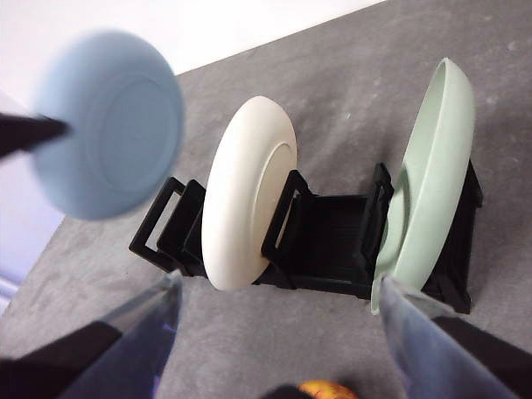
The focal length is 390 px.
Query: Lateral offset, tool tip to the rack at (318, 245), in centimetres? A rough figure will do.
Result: Right by 4 centimetres
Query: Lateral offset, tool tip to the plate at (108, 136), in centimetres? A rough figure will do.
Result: Left by 14 centimetres
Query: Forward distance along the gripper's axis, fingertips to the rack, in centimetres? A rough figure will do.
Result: 29 centimetres
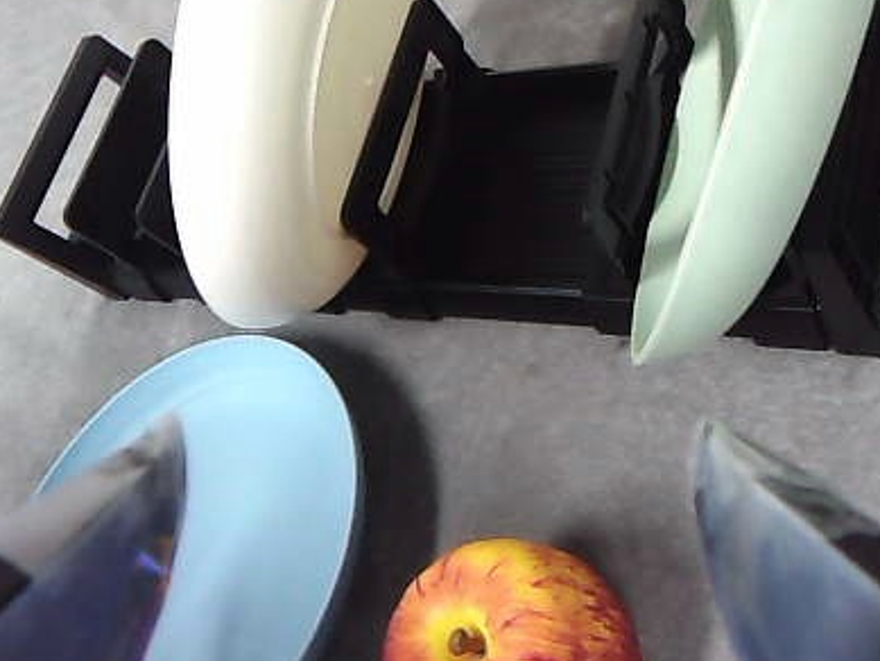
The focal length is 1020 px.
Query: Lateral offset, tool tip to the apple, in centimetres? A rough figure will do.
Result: Right by 2 centimetres
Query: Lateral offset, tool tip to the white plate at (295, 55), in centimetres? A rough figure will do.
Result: Left by 4 centimetres
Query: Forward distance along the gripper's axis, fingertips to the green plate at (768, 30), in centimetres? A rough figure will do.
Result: 9 centimetres
